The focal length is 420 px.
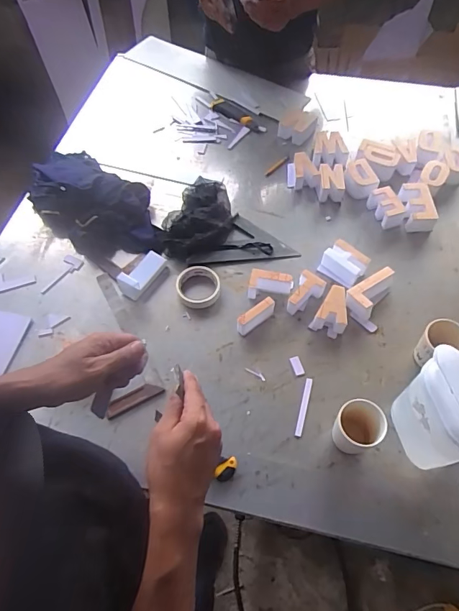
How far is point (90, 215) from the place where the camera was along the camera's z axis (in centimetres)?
94.1

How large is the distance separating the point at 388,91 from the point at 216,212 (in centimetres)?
69.0

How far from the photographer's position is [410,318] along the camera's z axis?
0.842m

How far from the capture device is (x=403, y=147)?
3.413 feet

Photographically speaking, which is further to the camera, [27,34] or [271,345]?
[27,34]

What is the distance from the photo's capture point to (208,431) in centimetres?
43.0

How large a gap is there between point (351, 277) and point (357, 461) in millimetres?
360

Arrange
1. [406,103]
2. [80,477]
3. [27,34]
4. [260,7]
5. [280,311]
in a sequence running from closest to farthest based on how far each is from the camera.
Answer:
[80,477] → [280,311] → [260,7] → [406,103] → [27,34]

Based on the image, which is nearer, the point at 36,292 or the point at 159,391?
the point at 159,391

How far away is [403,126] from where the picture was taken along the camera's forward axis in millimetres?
1156

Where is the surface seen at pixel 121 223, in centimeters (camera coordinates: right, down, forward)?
(-24.0, -18.2, 93.4)

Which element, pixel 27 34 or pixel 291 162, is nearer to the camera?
pixel 291 162

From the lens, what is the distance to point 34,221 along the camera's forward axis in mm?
1018

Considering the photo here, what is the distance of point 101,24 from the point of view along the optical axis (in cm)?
212.2

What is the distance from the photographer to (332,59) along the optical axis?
1831 millimetres

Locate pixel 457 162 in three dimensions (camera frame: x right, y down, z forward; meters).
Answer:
(0.549, -0.344, 1.008)

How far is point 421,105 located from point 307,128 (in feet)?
1.121

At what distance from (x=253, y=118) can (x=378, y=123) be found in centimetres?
35.3

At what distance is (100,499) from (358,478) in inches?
17.71

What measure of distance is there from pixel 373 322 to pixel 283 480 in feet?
1.160

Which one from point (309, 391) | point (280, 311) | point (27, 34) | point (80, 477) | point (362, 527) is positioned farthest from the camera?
point (27, 34)

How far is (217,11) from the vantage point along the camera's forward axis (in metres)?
1.080

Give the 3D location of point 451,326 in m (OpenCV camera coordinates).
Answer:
(0.389, 0.037, 0.733)
